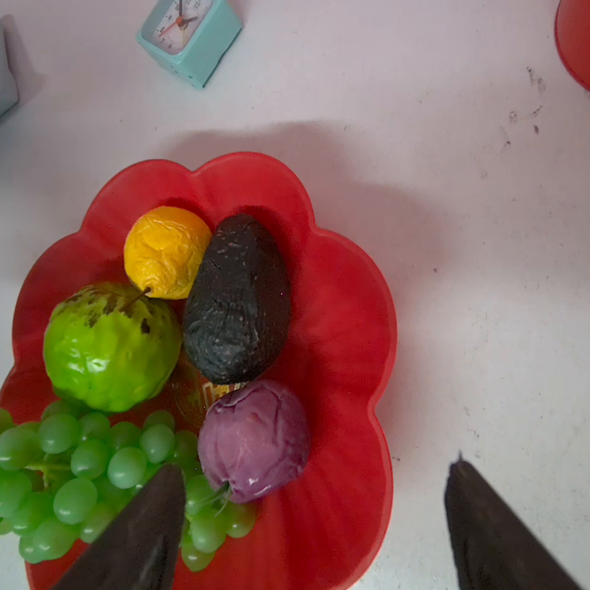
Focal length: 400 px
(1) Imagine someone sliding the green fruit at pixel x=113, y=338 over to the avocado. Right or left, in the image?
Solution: Right.
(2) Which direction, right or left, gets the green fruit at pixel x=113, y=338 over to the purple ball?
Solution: Right.
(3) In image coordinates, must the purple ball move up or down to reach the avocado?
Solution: Up.
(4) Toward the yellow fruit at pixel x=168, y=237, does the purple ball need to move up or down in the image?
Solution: Up.
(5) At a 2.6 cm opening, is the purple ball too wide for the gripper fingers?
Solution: Yep.
